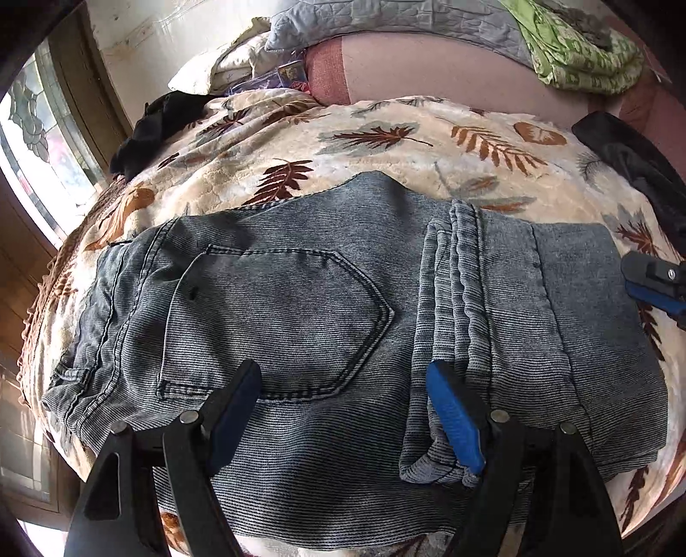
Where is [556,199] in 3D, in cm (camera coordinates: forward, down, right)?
(20.0, -10.4, 23.2)

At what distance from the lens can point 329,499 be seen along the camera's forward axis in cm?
7.6

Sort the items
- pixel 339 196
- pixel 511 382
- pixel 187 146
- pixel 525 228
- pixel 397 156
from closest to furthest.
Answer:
pixel 511 382
pixel 525 228
pixel 339 196
pixel 397 156
pixel 187 146

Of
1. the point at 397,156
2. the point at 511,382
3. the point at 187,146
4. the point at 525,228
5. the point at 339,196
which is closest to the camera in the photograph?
the point at 511,382

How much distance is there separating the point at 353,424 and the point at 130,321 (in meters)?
0.142

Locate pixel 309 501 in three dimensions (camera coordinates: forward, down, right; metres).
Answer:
(0.074, 0.076, -0.012)

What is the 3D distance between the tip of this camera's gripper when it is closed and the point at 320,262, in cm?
7.0

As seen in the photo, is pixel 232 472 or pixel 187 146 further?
pixel 187 146

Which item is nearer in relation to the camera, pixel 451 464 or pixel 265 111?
pixel 451 464

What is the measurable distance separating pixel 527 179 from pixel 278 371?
0.314 metres

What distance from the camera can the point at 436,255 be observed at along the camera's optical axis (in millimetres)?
165

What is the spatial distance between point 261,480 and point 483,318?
13.1cm

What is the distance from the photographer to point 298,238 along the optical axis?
0.191m

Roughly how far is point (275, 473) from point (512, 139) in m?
0.467

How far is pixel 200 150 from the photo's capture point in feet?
1.160

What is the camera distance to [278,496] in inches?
2.89

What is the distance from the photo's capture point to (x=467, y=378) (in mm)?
104

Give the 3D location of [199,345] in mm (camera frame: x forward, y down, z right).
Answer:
(122, 26, -75)

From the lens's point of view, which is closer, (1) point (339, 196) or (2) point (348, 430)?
(2) point (348, 430)

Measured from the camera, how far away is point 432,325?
133 mm

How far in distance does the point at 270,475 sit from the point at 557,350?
0.159 meters

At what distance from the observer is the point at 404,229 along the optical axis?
0.599ft

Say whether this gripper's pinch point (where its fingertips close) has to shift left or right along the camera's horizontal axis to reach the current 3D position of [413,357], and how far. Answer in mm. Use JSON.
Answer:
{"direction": "right", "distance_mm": 36}

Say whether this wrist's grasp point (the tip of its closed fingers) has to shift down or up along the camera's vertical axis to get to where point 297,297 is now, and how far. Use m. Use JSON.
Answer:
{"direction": "up", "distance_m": 0.033}

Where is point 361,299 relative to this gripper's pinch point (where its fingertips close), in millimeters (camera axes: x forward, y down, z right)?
(20, -32, 12)

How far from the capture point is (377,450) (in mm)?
94

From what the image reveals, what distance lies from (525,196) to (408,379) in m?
0.234
